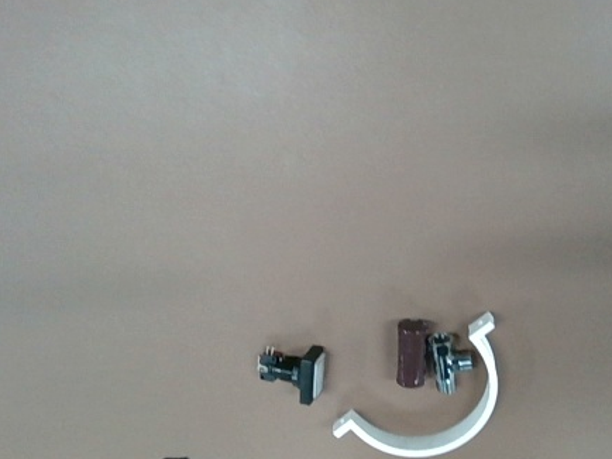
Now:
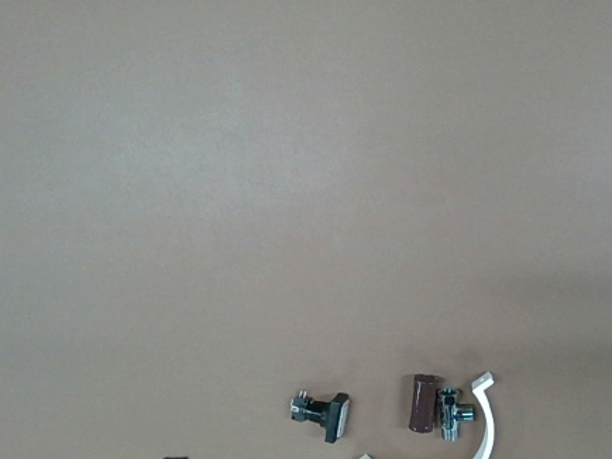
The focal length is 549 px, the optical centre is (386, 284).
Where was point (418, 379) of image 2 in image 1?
[403, 327]
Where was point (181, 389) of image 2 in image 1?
[130, 352]
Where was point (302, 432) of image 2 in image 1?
[274, 392]
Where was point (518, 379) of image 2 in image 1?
[525, 317]
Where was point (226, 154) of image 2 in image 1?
[128, 60]
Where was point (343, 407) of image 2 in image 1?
[317, 364]
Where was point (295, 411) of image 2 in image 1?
[263, 371]
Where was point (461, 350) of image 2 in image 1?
[454, 288]
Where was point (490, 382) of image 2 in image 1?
[490, 325]
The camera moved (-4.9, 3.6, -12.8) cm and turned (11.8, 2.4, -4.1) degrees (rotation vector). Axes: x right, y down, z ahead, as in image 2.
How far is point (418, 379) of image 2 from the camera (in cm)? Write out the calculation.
In image 1: (403, 327)
Lens distortion: small
With the camera's turn undone = (403, 327) rotated by (-11.8, -2.4, 4.1) degrees = (373, 445)
Parallax in y = 445 - 379 = 66 px
Pixels from centre = 445 - 284 = 161 px
Depth = (focal length * move down - pixels from centre * move ahead) / parallax = (549 * 3.6 - 161 * (-12.8)) / 66 = (1976.4 - (-2060.8)) / 66 = 4037.2 / 66 = 61.2 cm
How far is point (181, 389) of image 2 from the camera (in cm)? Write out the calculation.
In image 1: (130, 352)
Lens distortion: small
With the camera's turn undone = (130, 352) rotated by (-11.8, -2.4, 4.1) degrees = (80, 453)
Parallax in x = 80 - 181 = -101 px
Pixels from centre = 80 - 386 = -306 px
Depth = (focal length * move right - pixels from centre * move ahead) / parallax = (549 * (-4.9) - (-306) * (-12.8)) / (-101) = (-2690.1 - 3916.8) / (-101) = -6606.9 / (-101) = 65.4 cm
